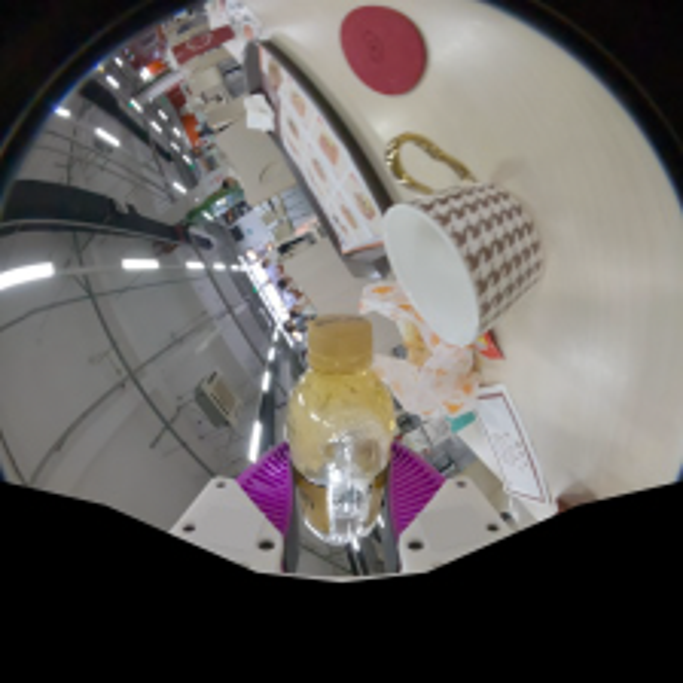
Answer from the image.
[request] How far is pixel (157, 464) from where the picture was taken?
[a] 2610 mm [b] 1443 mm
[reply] a
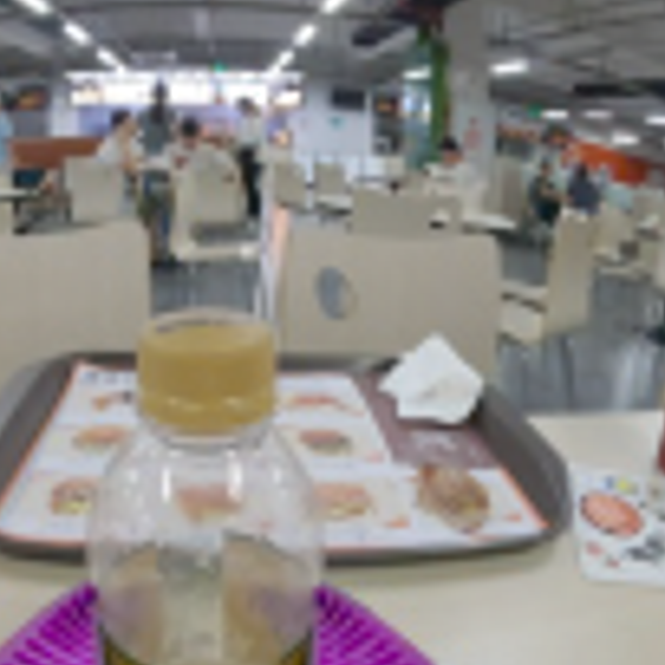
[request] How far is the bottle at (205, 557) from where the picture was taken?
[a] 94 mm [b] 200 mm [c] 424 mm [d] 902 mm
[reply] a
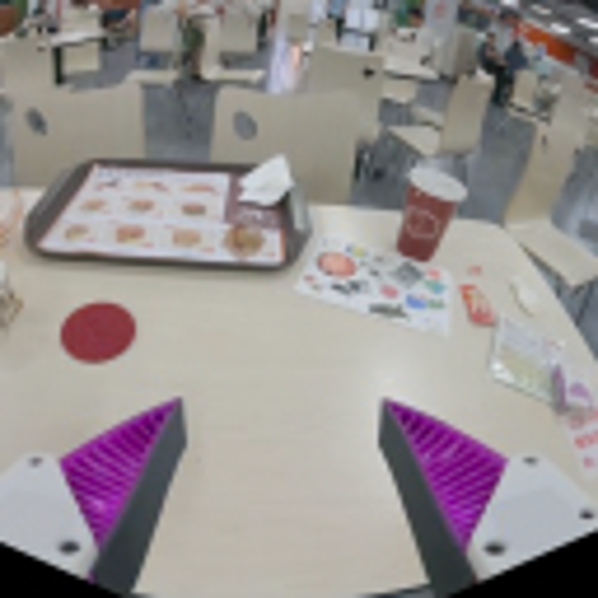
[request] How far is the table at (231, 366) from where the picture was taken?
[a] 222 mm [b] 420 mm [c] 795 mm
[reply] b
